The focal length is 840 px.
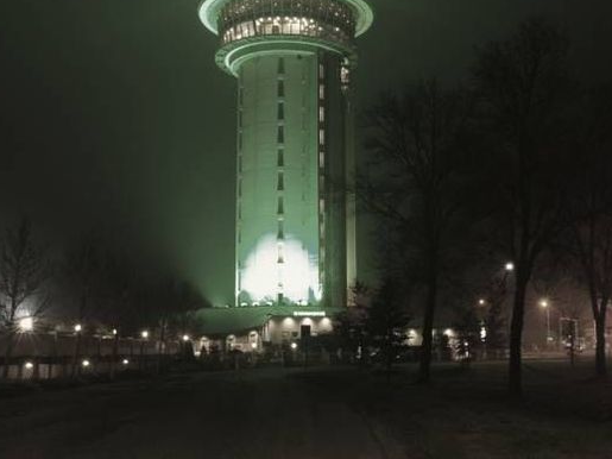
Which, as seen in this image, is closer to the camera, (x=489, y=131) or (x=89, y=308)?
(x=489, y=131)

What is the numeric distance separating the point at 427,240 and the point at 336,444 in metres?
22.7

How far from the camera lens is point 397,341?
4536 centimetres

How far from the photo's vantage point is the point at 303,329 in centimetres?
7754

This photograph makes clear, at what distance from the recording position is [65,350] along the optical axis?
64.9 m

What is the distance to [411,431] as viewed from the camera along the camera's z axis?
18.1 meters

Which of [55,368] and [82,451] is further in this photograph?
[55,368]

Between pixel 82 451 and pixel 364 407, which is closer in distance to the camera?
pixel 82 451

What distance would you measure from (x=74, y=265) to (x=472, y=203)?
113 feet

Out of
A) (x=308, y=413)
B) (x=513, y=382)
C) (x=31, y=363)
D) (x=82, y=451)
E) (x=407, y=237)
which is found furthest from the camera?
(x=31, y=363)

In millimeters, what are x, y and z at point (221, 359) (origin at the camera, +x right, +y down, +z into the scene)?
(-7741, 12121, 79321)

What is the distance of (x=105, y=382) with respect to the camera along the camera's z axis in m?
51.1

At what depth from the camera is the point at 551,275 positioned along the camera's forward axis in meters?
35.1

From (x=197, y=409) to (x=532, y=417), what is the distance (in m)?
10.4

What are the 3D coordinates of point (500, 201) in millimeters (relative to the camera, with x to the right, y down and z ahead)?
(7042, -1011, 29801)

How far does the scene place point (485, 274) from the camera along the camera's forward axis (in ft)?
126

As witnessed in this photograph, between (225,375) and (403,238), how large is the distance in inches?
1037

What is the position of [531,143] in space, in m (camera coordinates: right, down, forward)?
(7.93, -3.03, 28.89)

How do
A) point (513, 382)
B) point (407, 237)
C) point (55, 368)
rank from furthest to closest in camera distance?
1. point (55, 368)
2. point (407, 237)
3. point (513, 382)

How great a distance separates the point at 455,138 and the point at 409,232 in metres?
5.46

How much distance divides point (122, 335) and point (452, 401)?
2158 inches

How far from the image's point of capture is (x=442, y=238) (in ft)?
124

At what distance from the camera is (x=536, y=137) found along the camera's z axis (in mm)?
28931
